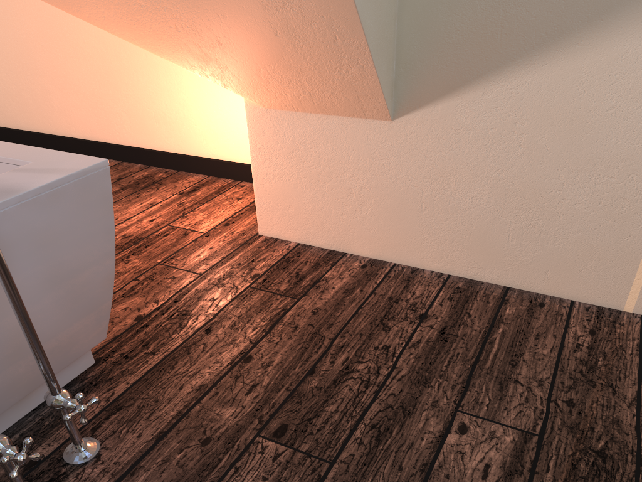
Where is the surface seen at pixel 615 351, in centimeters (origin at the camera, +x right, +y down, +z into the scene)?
(88, 26, 166)

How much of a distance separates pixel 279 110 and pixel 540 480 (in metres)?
1.46

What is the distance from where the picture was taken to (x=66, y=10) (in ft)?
6.26

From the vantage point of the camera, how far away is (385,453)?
136 cm

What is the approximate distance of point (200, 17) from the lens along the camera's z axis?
5.56 ft

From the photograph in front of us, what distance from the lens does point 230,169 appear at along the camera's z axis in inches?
117

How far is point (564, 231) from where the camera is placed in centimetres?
178

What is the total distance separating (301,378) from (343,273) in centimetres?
59

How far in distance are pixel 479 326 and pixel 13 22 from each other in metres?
3.10

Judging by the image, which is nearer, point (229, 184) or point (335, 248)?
point (335, 248)

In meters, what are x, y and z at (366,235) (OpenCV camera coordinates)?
(0.18, -0.11, 2.14)

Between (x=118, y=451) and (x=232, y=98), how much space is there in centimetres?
189

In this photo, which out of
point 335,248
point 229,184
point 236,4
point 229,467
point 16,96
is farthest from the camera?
point 16,96

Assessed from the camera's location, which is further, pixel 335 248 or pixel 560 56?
pixel 335 248

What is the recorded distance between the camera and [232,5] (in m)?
1.60

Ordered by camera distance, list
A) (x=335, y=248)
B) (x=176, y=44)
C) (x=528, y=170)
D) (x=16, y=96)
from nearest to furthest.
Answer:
(x=528, y=170)
(x=176, y=44)
(x=335, y=248)
(x=16, y=96)

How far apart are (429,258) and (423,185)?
0.96 ft

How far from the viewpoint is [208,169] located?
9.97 ft

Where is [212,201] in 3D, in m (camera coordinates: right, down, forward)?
(-0.54, -0.31, 2.74)

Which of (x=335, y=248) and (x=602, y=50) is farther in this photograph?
(x=335, y=248)

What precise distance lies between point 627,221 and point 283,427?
3.89 ft

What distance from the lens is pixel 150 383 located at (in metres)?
1.60

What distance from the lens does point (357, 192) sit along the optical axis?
206 cm
